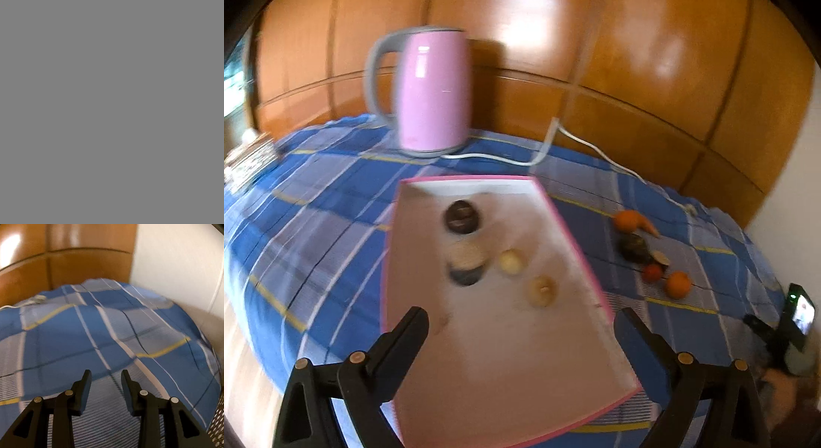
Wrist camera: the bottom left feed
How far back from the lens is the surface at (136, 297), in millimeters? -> approximately 337 millimeters
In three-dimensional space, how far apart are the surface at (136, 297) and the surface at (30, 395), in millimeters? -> approximately 374 millimeters
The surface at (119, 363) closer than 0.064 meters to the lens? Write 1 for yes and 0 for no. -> 0
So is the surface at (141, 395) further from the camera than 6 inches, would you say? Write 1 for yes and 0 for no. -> 0
